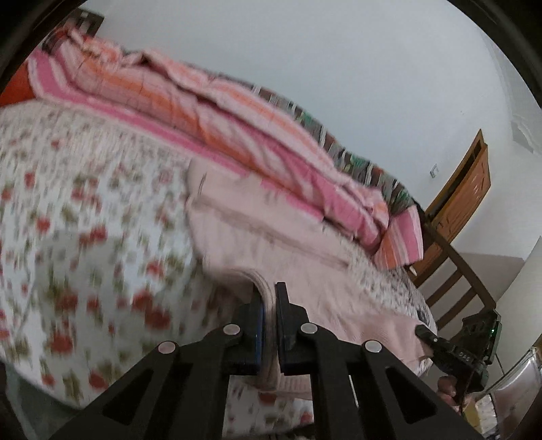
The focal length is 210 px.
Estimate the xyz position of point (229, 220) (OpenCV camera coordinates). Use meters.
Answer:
(-0.058, -0.024, 0.317)

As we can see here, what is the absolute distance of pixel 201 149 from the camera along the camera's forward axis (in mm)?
490

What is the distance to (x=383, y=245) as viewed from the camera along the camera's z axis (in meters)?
0.75

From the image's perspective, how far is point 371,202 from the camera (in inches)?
28.30

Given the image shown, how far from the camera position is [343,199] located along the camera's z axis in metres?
0.67

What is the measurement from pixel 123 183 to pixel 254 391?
0.30m

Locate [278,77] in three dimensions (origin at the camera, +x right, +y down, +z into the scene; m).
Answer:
(0.045, -0.638, 0.660)

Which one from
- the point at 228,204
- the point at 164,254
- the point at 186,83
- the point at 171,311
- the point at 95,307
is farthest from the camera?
the point at 186,83

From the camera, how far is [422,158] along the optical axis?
103.7 centimetres

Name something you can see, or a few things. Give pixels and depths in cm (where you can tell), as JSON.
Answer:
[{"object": "wooden chair", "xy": [468, 269]}, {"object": "wooden door", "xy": [471, 182]}, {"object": "rose-print sheet", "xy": [84, 244]}, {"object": "pale pink knitted sweater", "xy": [271, 233], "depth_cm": 35.4}]

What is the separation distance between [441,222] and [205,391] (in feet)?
6.37

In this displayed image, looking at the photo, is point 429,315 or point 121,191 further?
point 429,315

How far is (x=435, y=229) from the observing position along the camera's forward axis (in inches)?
29.39

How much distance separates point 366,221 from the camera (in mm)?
732

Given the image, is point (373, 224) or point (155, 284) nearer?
point (155, 284)

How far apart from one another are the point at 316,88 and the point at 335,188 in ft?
1.57

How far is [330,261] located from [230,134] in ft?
1.31

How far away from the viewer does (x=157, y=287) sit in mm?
168
